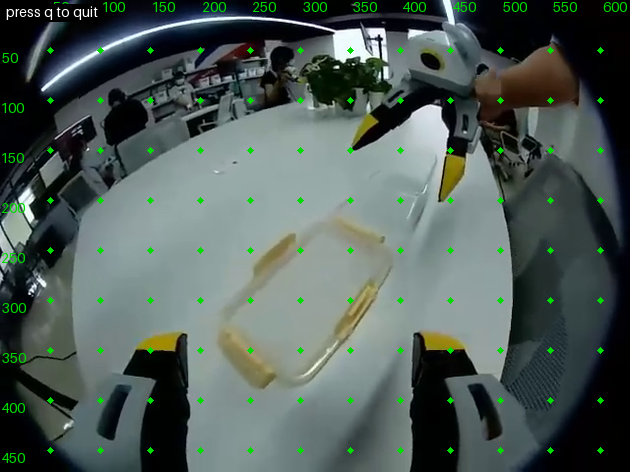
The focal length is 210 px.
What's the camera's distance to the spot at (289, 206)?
307 mm
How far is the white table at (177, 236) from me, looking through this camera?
289 mm
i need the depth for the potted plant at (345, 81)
593 mm
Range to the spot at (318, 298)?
197 mm
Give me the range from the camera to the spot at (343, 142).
495 mm
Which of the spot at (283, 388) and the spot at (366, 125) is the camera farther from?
the spot at (366, 125)
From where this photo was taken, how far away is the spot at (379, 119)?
209 mm
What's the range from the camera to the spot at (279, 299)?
199 mm
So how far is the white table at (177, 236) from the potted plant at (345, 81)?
729 mm
